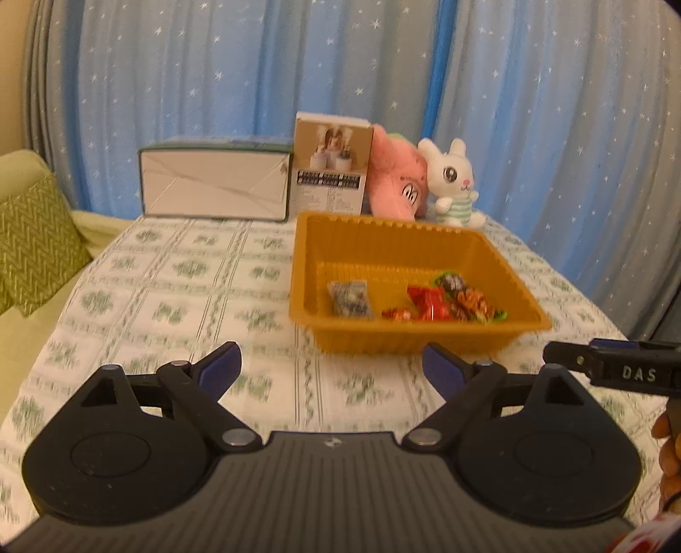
Is point (167, 516) further away from the camera than the patterned tablecloth at pixel (179, 277)?
A. Yes
B. No

B

Could you check which is nearer to the camera, the ribbed orange plastic tray at pixel (528, 317) or point (215, 172)?
A. point (215, 172)
B. the ribbed orange plastic tray at pixel (528, 317)

B

closest to cam between point (80, 168) and point (305, 8)?
A. point (80, 168)
B. point (305, 8)

B

Compute the depth of point (483, 47) in camera coordinates.
A. 57.2 cm
B. 26.6 cm

A

What's the camera's distance to point (291, 177)?
A. 29.3 cm
B. 53.2 cm

B

Judging from the image, how far is the ribbed orange plastic tray at pixel (528, 317) from point (483, 47)?
A. 66.8 cm
B. 95.0 cm
C. 135.0 cm

A

